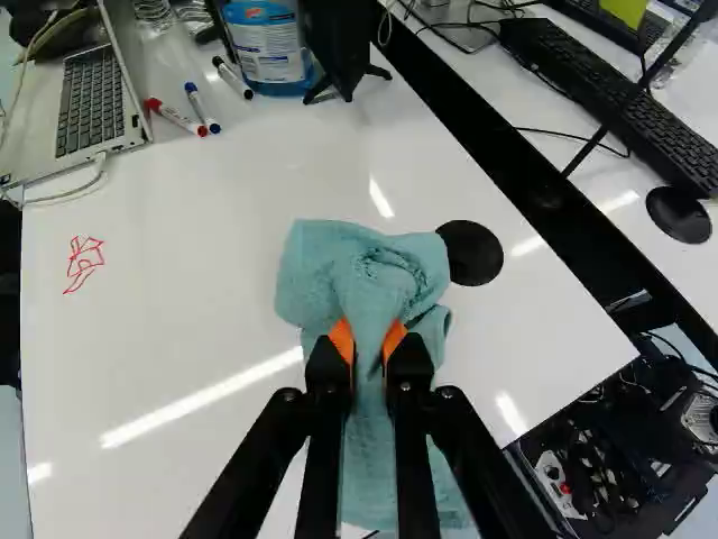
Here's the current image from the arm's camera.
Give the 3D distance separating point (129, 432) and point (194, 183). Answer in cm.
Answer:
From point (129, 432) to point (194, 183) it is 29.8cm.
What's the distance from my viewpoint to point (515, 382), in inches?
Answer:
Seen from the camera, point (515, 382) lies at a depth of 10.6in.
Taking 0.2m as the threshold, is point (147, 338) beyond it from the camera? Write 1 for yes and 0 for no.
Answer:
1
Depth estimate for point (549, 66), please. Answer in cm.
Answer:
Point (549, 66) is at a depth of 43.3cm.
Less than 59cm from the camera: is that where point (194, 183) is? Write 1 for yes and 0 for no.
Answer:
1
